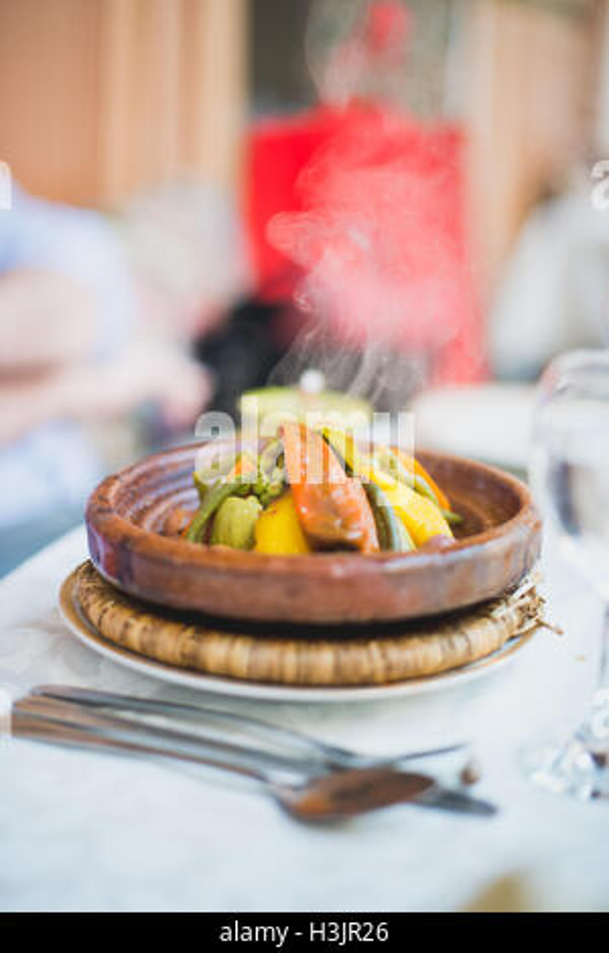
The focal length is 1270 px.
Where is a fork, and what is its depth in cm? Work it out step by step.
Position in the image: (234, 718)
Endpoints: (39, 685), (457, 750)
Apparent size = sqrt((457 - 39)^2 + (750 - 685)^2) = 423 px
Actual size ≈ 20.9 cm
Depth = focal length * actual size / apparent size = 1270 * 20.9 / 423 = 62.7 cm
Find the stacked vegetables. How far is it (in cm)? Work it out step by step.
Position in the image: (319, 498)
Endpoints: (199, 496), (447, 500)
Apparent size = sqrt((447 - 199)^2 + (500 - 496)^2) = 248 px
Actual size ≈ 14.4 cm
Depth = focal length * actual size / apparent size = 1270 * 14.4 / 248 = 73.7 cm
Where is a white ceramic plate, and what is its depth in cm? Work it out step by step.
Position in the image: (275, 689)
Endpoints: (80, 641), (510, 661)
Apparent size = sqrt((510 - 80)^2 + (661 - 641)^2) = 430 px
Actual size ≈ 22.8 cm
Depth = focal length * actual size / apparent size = 1270 * 22.8 / 430 = 67.3 cm
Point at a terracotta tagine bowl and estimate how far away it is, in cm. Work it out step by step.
Position in the image: (319, 576)
Endpoints: (92, 547), (534, 555)
Apparent size = sqrt((534 - 92)^2 + (555 - 547)^2) = 442 px
Actual size ≈ 23.6 cm
Depth = focal length * actual size / apparent size = 1270 * 23.6 / 442 = 67.8 cm
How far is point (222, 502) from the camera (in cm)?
75.2
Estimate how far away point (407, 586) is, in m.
0.66
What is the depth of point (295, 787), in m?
0.61
